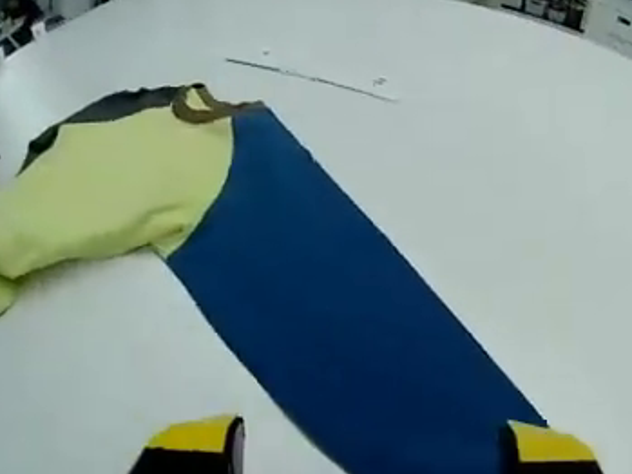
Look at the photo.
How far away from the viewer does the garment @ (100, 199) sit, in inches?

roughly 12.1 in

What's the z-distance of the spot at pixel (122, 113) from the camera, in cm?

roughly 44.4 cm

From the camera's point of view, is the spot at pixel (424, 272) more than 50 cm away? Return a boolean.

false

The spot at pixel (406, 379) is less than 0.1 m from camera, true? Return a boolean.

false

